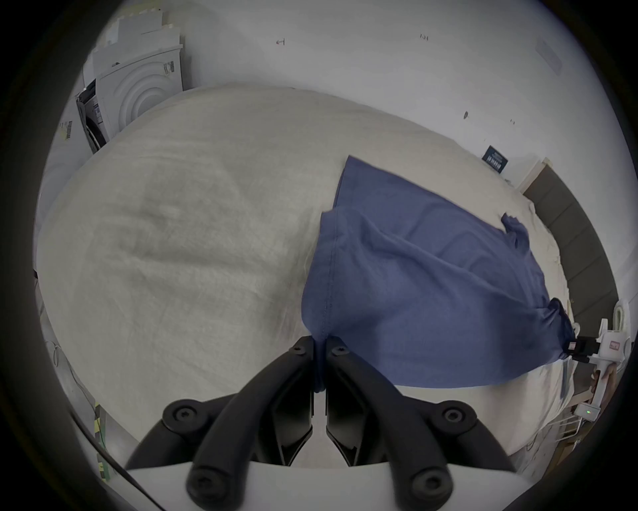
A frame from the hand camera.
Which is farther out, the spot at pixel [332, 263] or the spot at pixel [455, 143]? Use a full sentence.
Of the two, the spot at pixel [332, 263] and the spot at pixel [455, 143], the farther is the spot at pixel [455, 143].
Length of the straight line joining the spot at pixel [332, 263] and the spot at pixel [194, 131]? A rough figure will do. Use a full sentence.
Between the spot at pixel [332, 263] and the spot at pixel [194, 131], the distance is 44 centimeters.
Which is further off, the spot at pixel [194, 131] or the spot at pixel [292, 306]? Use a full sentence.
Of the spot at pixel [194, 131] and the spot at pixel [292, 306], the more remote from the camera is the spot at pixel [194, 131].
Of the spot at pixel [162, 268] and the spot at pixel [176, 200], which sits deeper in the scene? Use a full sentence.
For the spot at pixel [162, 268] versus the spot at pixel [176, 200], the deeper object is the spot at pixel [176, 200].
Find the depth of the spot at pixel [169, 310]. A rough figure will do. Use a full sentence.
The range from the camera to the spot at pixel [169, 310] is 14 centimeters.
